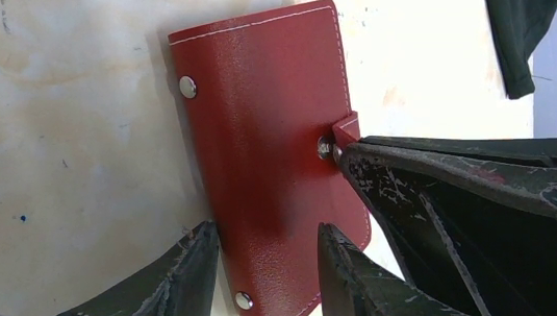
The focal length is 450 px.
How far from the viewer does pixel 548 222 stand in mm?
101

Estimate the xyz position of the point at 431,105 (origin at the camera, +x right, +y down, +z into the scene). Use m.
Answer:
(0.097, -0.033, 0.290)

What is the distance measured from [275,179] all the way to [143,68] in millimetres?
54

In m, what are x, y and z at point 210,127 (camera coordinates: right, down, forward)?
(-0.021, -0.009, 0.137)

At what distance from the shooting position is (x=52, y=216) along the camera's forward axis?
112 millimetres

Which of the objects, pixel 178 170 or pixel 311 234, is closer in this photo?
pixel 178 170

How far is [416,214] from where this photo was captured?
0.136 metres

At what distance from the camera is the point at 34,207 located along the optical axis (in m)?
0.109

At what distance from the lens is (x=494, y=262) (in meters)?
0.118

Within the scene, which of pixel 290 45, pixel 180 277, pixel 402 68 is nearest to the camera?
pixel 180 277

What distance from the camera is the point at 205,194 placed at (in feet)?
0.496

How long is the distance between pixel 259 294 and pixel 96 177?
2.65 inches

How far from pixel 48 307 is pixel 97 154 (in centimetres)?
4.2

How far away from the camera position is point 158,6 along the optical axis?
0.440ft

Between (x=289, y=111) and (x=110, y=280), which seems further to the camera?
(x=289, y=111)

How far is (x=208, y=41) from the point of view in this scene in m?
0.130

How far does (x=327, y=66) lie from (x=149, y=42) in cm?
6.5

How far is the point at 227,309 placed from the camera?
0.162 meters

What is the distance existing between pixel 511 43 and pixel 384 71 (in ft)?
0.701

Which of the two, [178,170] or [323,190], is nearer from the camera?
[178,170]

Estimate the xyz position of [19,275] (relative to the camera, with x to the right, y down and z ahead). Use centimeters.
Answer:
(-6.4, 2.9, 10.6)

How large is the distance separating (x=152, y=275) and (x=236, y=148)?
2.15 inches

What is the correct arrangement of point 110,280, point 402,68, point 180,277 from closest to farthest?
point 180,277
point 110,280
point 402,68
